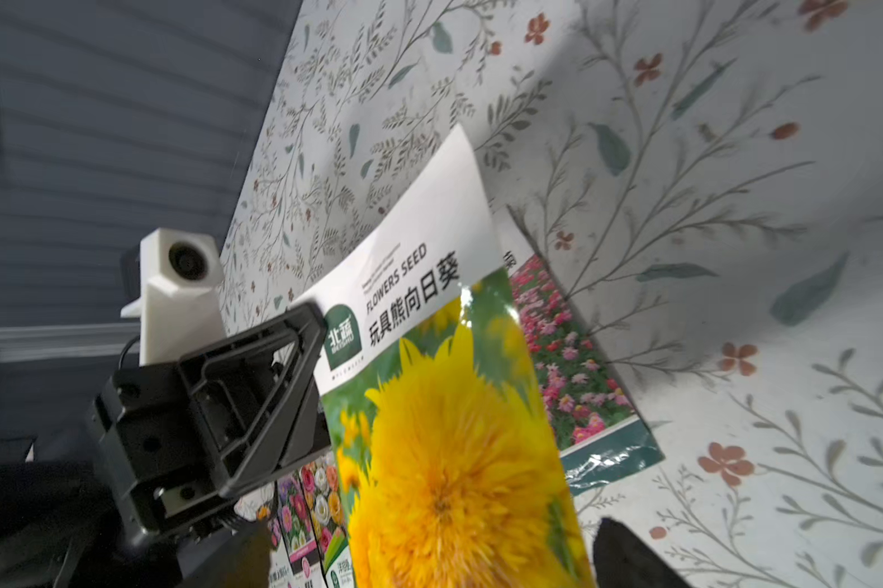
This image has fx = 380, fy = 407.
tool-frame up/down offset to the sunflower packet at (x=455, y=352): Up 34 mm.
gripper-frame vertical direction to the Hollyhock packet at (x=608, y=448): Down.
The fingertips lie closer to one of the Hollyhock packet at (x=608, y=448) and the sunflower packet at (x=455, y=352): the sunflower packet.
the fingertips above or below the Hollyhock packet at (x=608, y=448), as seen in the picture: Below.
